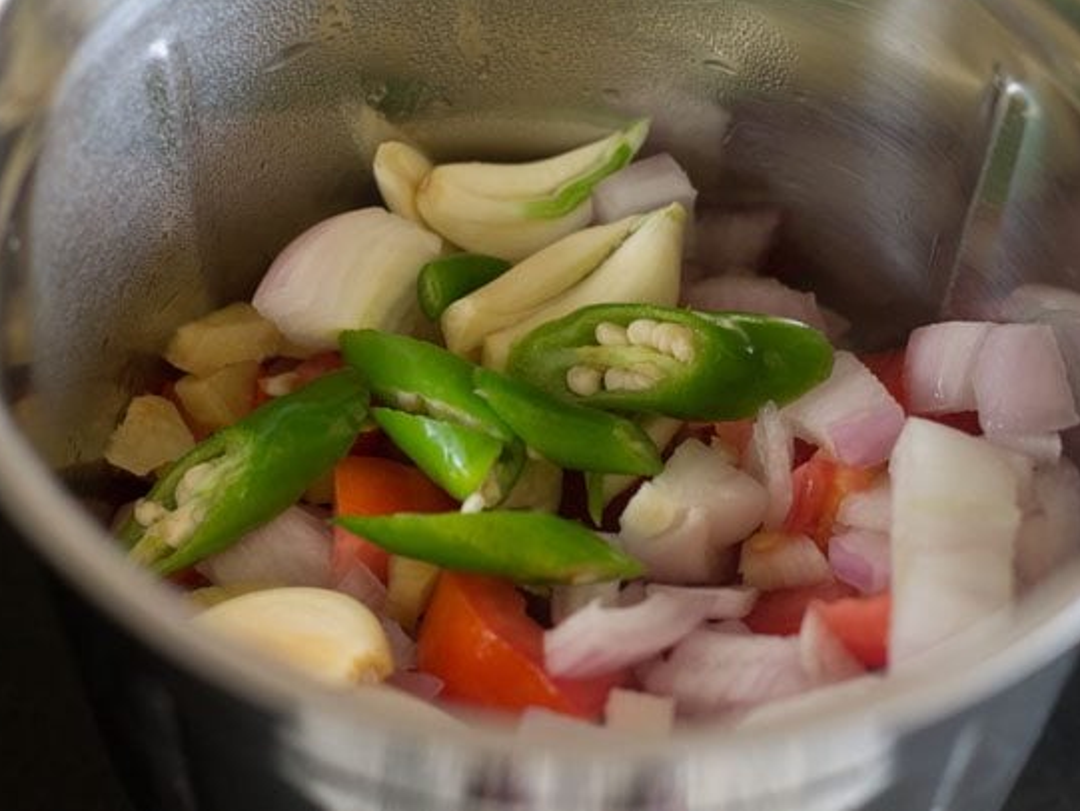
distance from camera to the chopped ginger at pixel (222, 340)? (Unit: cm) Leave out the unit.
32.1
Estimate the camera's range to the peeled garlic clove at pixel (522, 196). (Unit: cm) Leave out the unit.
32.3
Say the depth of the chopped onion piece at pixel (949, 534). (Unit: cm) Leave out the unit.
28.7
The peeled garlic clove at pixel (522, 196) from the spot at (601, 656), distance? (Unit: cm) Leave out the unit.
6.7
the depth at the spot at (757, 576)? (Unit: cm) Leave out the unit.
30.3
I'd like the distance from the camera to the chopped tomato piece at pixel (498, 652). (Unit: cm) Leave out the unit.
28.1
